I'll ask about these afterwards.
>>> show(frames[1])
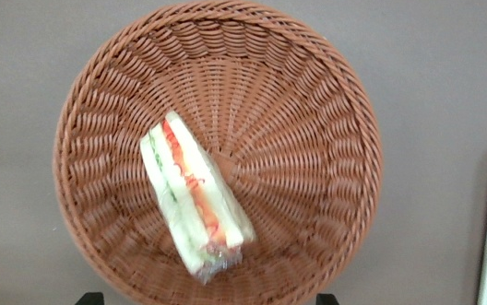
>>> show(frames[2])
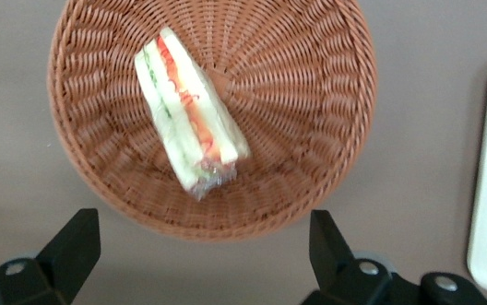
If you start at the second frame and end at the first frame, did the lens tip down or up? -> Up
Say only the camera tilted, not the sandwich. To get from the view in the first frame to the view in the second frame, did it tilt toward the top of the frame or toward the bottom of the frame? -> Toward the bottom of the frame
